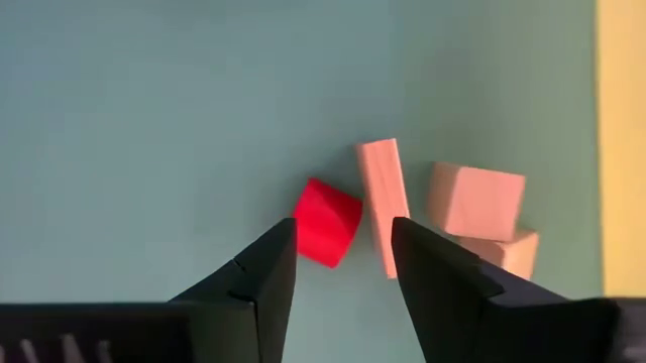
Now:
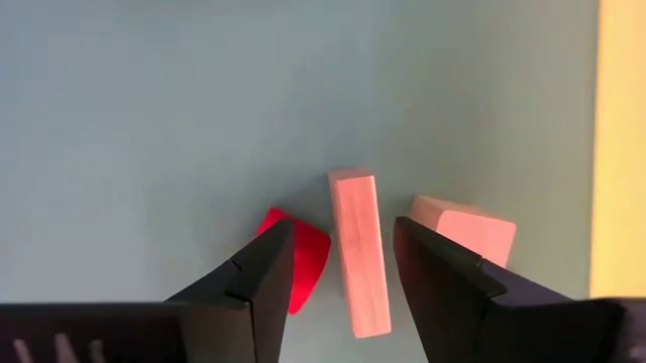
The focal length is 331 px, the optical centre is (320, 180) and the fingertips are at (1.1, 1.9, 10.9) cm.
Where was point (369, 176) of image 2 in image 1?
[392, 144]
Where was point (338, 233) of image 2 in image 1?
[368, 195]
